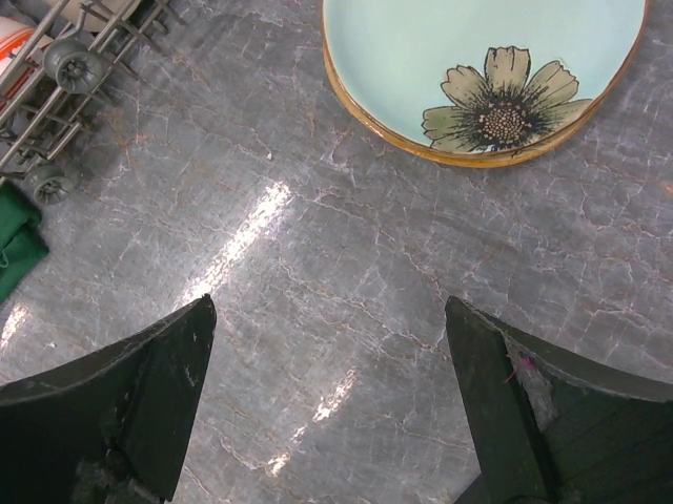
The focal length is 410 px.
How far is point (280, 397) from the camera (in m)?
0.319
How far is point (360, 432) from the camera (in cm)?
30.9
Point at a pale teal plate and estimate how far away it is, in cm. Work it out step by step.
Position in the image: (461, 78)
Endpoints: (338, 77), (615, 77)
Size in the image = 615 - 338 = 277 px
True size: about 17.1 cm
Depth = focal length * true size / size in the image = 410 * 17.1 / 277 = 25.3 cm
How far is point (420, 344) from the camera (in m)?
0.301
